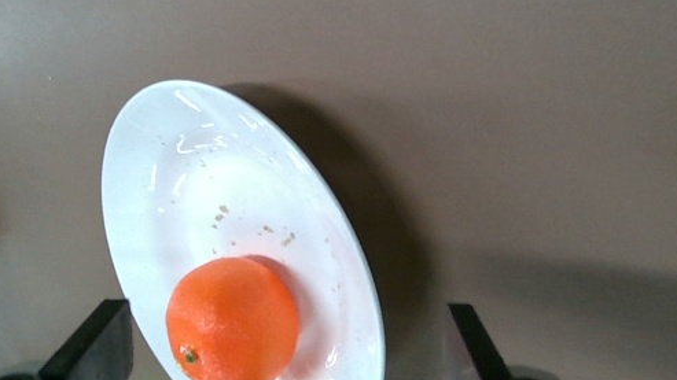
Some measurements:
### What two moves in the plane perpendicular to the gripper's axis would put the TCP in line with the plate @ (206, 181)? Reply in plain English.
63 millimeters to the left and 2 millimeters up in the end effector's frame.

### Work out how much the end effector should move sideways and vertically to point at the orange @ (231, 314). Tell me briefly.
Translate 38 millimeters to the left and 53 millimeters down.

### How far is it, along the gripper's heading, from the fingertips to the orange @ (231, 314)? Tell me briefly.
I'd say 106 millimeters.

### Suppose you drive the end effector forward by 300 millimeters. Would you still come up short of the plate @ (206, 181)? (Y/N)
N.

